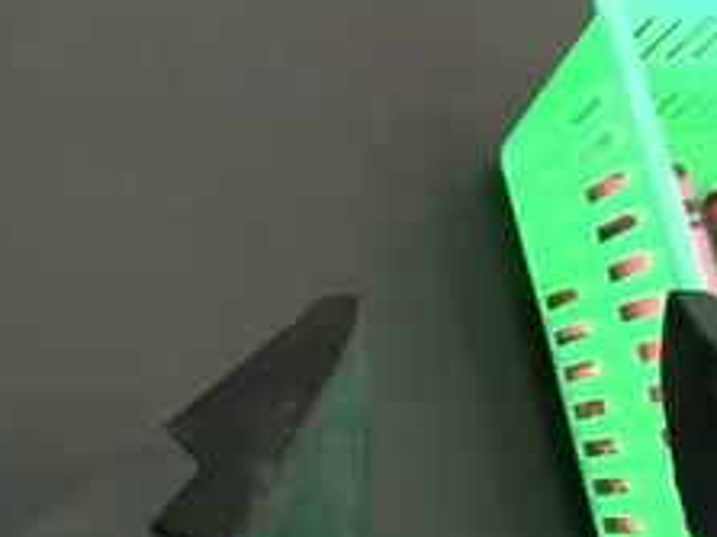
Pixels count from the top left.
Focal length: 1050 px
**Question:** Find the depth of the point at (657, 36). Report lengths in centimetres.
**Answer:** 18.4 cm

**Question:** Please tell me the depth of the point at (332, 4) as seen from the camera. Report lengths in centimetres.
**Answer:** 20.9 cm

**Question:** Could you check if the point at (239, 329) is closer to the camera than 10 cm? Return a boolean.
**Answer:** False

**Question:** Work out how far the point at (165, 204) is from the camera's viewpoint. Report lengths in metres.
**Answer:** 0.184 m

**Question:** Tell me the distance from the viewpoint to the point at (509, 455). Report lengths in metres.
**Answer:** 0.198 m

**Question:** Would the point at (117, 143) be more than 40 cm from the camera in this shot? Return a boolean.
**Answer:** False

